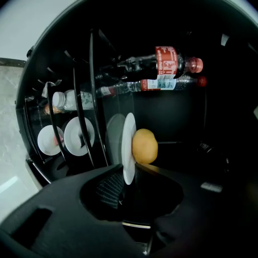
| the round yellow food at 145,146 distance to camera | 16.0 cm. |
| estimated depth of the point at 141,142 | 16.3 cm. |
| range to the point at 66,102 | 16.9 cm. |
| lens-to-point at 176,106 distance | 26.0 cm. |
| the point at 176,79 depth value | 14.8 cm. |
